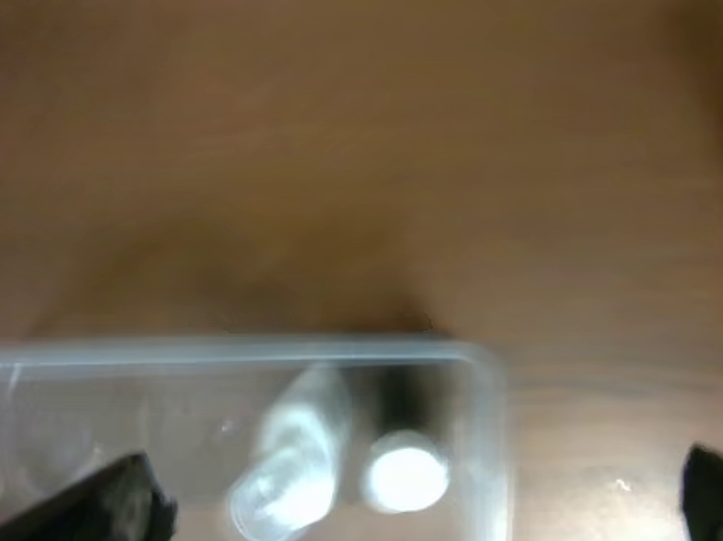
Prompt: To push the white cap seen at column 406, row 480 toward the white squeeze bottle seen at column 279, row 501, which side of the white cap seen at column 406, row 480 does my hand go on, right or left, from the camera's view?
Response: Right

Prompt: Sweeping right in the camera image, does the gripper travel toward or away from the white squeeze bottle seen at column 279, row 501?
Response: Away from

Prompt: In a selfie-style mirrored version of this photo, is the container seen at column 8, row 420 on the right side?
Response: Yes

